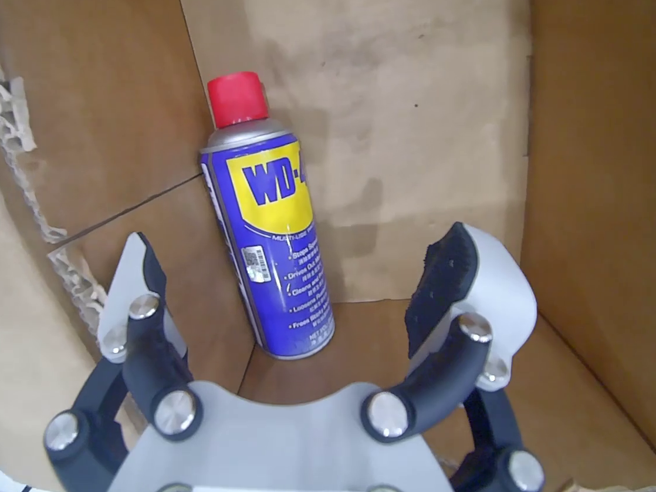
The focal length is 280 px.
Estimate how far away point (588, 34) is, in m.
0.121
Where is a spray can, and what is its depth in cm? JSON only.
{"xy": [253, 167], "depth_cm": 15.7}
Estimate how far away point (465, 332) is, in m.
0.067
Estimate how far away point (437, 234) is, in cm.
22.0
